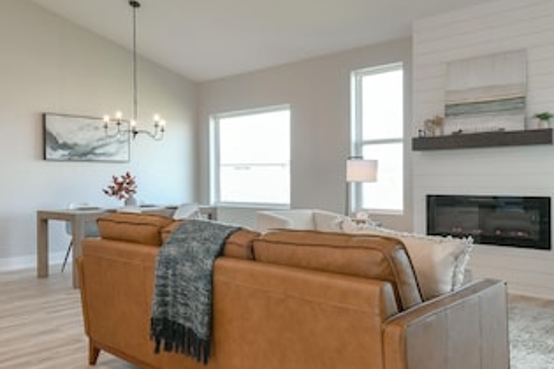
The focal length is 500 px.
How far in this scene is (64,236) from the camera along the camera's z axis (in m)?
6.85

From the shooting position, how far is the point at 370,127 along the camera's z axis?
6250 mm

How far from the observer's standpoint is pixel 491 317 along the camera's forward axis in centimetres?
204

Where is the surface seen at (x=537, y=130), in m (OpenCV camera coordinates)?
(2.38, -0.49, 4.46)

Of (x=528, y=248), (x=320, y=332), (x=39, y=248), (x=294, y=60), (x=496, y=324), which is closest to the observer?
(x=320, y=332)

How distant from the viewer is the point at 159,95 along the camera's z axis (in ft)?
25.8

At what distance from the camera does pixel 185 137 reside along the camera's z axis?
27.1 ft

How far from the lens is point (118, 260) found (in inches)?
109

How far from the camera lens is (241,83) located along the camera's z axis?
25.3 feet

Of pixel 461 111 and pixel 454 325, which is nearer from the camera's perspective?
pixel 454 325

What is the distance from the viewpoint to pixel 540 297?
4566 mm

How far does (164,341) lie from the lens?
7.90 feet

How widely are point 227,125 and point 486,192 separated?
4430mm

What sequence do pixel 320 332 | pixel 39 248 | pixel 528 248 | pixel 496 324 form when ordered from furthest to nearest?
pixel 39 248 > pixel 528 248 > pixel 496 324 > pixel 320 332

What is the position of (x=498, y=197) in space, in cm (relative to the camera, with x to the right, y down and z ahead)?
(220, 13, 486)

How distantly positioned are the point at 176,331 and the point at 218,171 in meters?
6.06

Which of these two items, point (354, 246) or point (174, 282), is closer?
point (354, 246)

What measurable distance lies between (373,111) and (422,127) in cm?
95

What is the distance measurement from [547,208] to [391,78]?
242 centimetres

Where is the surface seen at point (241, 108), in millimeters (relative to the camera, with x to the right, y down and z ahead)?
(-525, -1177, 7716)

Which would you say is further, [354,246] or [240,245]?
[240,245]

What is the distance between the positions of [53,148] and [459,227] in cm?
518

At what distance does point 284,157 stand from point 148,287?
16.1ft
